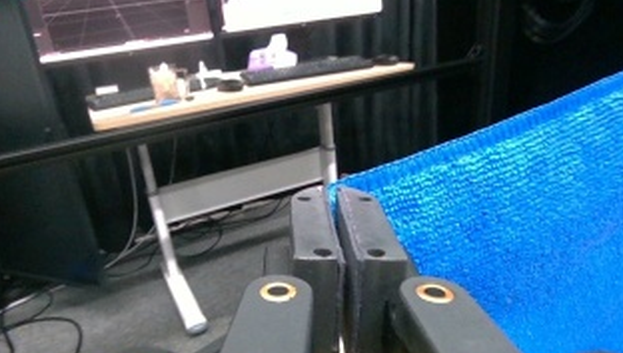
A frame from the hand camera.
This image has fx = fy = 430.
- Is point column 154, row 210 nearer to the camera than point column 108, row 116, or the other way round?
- Point column 108, row 116
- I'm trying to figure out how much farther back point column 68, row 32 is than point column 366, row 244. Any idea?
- About 3.9 ft
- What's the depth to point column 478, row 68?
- About 4.7 ft
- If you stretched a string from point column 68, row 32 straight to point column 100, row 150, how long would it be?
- About 1.9 ft
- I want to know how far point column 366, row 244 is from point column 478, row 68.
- About 4.9 ft
